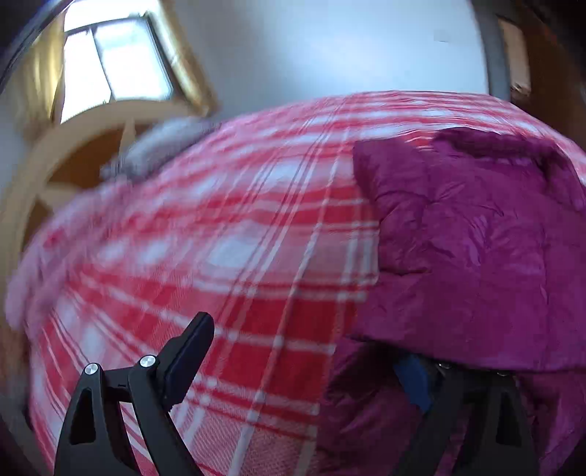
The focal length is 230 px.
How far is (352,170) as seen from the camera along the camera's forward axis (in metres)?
0.299

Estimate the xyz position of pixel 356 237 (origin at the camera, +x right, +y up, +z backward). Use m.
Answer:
(0.056, 0.013, -0.204)

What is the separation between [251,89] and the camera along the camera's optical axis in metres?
1.706

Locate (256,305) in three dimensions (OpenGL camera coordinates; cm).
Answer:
(-3.1, -4.4, -17.8)

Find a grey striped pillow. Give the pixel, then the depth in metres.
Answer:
(164, 146), 0.812 metres

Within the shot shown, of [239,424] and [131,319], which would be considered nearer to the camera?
[239,424]

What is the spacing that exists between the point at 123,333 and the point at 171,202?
0.313m

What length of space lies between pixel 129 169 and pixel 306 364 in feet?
3.310

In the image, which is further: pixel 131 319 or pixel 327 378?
pixel 131 319

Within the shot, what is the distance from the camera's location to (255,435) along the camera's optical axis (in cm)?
10.3

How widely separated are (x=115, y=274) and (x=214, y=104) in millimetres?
1595

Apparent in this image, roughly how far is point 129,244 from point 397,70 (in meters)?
2.159

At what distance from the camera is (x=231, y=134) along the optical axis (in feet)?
2.624

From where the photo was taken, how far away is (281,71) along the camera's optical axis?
5.026 feet

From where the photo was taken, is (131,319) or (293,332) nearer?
(293,332)

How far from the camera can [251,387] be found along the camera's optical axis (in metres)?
0.129

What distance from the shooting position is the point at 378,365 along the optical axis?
0.293ft

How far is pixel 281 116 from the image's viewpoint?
0.788 meters

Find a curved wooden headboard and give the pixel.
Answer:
(55,161)
